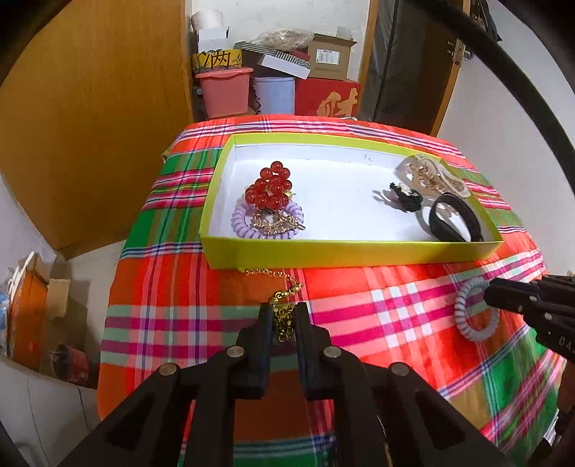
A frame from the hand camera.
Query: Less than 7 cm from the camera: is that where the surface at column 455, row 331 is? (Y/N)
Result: N
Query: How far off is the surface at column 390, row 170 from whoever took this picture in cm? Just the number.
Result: 24.2
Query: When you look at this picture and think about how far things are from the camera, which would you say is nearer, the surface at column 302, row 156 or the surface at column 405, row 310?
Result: surface at column 405, row 310
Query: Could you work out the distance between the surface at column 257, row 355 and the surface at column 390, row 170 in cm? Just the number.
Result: 25.8
